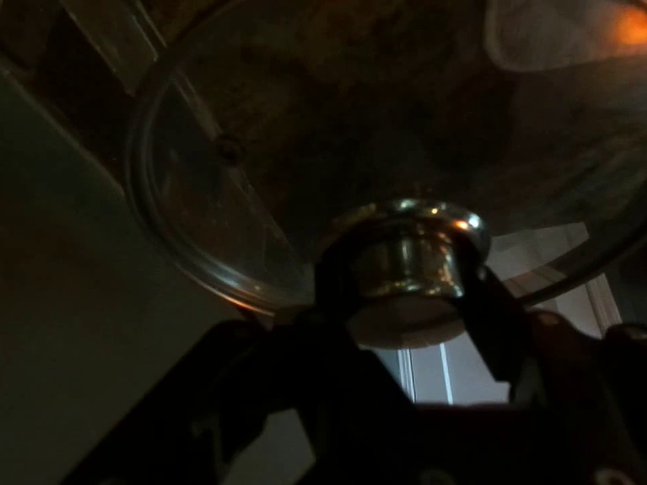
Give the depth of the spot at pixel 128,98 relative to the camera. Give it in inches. 10.6 inches
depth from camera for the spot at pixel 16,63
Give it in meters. 0.198 meters
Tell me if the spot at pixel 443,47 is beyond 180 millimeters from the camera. No
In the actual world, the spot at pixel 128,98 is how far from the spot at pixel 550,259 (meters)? 0.228 meters
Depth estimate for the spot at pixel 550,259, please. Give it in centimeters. 21.1 centimeters
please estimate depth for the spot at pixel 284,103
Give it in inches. 6.0 inches
